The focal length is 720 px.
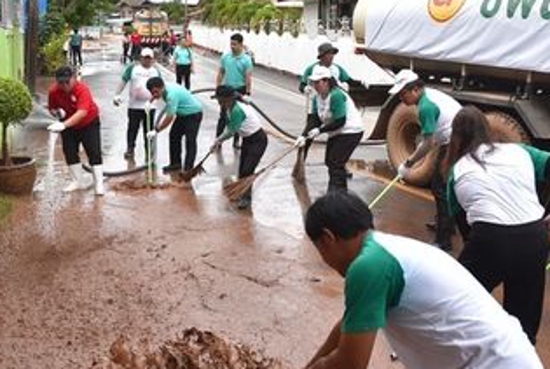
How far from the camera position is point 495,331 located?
222cm

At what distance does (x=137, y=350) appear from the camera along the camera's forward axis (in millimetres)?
4261

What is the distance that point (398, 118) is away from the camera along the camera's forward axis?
9.06 metres

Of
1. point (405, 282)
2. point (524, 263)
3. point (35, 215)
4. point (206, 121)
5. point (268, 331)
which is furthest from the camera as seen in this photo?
point (206, 121)

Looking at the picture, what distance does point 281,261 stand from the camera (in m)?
6.06

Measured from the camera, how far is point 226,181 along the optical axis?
8911 mm

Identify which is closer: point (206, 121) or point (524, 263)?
point (524, 263)

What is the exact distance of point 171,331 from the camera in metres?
4.70

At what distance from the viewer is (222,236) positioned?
668 centimetres

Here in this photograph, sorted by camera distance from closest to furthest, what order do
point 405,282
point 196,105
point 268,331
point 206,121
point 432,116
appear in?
1. point 405,282
2. point 268,331
3. point 432,116
4. point 196,105
5. point 206,121

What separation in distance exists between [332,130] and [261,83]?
1353 cm

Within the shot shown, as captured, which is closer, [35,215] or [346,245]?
[346,245]

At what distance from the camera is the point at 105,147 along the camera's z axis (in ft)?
35.9

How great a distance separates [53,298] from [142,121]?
4.99 m

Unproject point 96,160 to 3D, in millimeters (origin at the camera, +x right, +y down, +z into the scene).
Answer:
(-1968, -276, 8004)

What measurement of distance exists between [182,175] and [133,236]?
2143mm

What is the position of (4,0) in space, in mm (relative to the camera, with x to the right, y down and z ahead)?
(-4318, -2923, 11326)

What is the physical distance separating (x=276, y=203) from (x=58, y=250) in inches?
101

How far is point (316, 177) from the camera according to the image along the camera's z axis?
9.21 meters

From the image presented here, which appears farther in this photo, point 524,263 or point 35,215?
point 35,215

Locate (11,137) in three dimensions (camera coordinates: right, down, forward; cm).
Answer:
(-406, -73, 1114)

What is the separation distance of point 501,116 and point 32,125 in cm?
853

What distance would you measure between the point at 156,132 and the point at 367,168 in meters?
3.08
